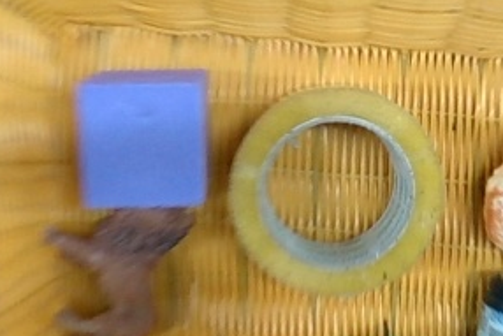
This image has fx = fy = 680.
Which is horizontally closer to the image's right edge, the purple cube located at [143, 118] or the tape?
the tape

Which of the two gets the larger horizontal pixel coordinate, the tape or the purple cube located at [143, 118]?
the tape

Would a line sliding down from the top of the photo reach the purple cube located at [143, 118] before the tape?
yes

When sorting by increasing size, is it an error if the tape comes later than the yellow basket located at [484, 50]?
yes

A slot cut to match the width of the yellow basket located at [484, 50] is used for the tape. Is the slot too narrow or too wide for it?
too wide

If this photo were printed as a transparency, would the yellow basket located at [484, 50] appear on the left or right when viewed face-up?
right

